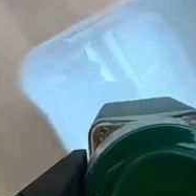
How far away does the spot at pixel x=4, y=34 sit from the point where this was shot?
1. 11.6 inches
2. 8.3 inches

1. 11.6 inches

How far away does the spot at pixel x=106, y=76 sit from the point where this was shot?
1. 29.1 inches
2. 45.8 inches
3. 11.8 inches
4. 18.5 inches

3. 11.8 inches

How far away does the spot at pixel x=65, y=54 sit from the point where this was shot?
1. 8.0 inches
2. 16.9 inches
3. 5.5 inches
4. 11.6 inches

4. 11.6 inches

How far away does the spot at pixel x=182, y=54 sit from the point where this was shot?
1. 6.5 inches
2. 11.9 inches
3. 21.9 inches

2. 11.9 inches

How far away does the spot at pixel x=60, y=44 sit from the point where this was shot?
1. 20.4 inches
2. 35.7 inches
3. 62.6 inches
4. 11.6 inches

4. 11.6 inches

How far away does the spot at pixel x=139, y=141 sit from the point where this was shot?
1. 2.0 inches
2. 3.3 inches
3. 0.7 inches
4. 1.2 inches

2. 3.3 inches

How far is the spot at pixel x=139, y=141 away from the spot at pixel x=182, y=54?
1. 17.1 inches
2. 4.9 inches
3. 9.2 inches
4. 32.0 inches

3. 9.2 inches

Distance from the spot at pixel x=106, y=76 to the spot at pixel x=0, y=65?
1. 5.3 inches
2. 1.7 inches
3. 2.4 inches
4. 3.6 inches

4. 3.6 inches

